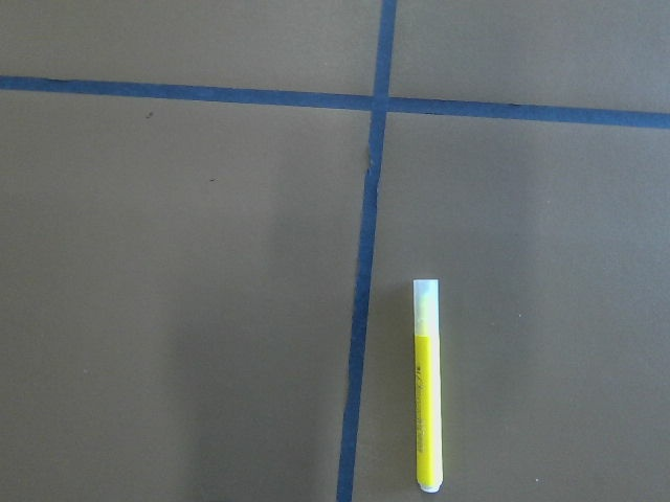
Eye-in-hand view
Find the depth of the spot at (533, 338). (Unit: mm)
315 millimetres

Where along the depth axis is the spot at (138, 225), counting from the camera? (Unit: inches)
13.3 inches

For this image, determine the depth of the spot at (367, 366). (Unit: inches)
12.7 inches

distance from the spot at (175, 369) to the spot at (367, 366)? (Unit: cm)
13.1 centimetres

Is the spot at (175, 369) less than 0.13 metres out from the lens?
No

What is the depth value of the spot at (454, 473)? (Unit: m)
0.314 metres

